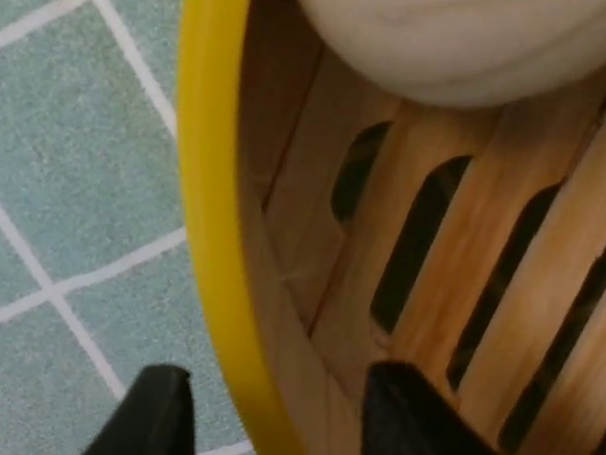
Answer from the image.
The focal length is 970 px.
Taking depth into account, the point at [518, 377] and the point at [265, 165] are 53 millimeters apart.
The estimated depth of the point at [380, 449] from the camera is 106 millimeters.
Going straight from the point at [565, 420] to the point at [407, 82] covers 77 millimeters.
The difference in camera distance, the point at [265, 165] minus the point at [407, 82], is 42 millimeters.
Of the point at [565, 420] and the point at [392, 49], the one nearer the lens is the point at [392, 49].
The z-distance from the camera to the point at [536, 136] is 143 millimeters.
